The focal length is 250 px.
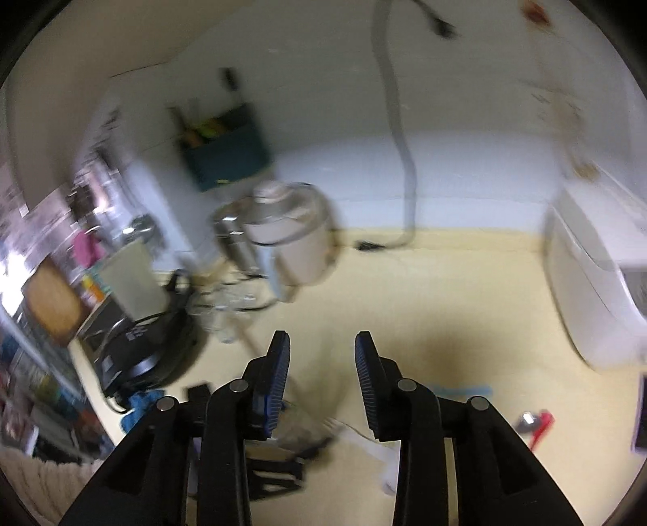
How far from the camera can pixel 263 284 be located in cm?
60.5

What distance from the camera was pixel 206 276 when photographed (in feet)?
2.131

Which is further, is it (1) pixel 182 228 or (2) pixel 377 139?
(1) pixel 182 228

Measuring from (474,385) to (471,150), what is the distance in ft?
1.345

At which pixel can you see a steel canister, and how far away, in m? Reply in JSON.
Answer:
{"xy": [233, 235], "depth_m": 0.568}

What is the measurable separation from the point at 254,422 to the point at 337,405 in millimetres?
303

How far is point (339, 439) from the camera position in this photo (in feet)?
0.938

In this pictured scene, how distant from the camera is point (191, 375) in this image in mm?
440

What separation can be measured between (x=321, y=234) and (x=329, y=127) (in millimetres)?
228

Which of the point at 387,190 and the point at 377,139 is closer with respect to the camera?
the point at 377,139

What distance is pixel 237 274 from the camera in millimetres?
662

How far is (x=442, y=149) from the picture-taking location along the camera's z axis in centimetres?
39.2

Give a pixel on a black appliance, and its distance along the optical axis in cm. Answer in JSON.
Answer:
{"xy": [142, 344], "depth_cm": 41.4}

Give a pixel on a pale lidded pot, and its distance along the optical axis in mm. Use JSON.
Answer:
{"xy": [291, 235], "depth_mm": 471}

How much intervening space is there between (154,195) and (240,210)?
245 millimetres

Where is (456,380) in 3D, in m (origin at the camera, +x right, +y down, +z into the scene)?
(0.197, 0.150, 0.296)

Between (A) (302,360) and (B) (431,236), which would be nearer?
(A) (302,360)

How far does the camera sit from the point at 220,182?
1.796 feet

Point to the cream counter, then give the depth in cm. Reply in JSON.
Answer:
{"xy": [445, 316], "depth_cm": 38.5}

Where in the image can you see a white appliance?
(595,283)

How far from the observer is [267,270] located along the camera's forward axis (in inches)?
19.08

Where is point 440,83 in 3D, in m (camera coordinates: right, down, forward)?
(0.216, -0.341, 0.303)
